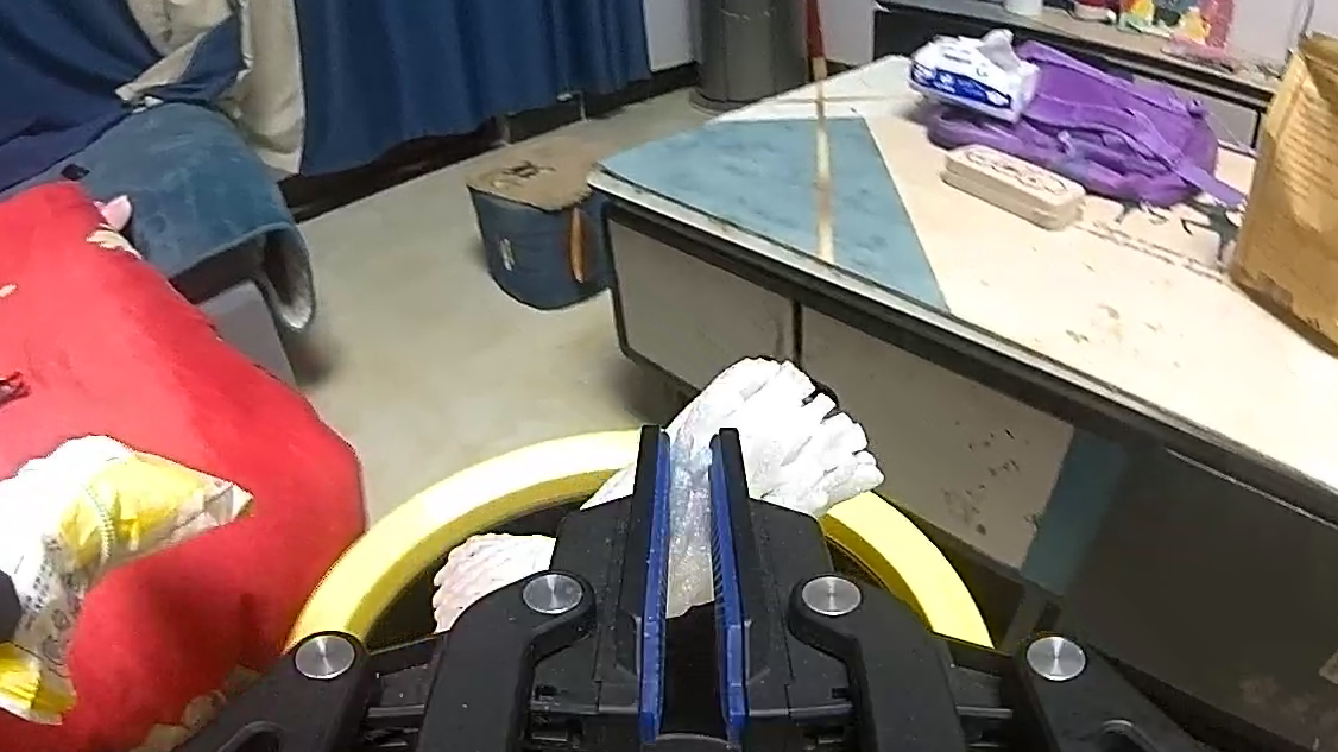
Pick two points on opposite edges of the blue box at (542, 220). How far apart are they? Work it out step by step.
Real size ≈ 30.4 cm
Endpoints: (527, 157), (562, 306)
Size in pixels = √((562 - 527)² + (306 - 157)²) = 153 px
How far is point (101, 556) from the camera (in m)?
0.120
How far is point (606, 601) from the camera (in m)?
0.080
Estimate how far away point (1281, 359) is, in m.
0.456
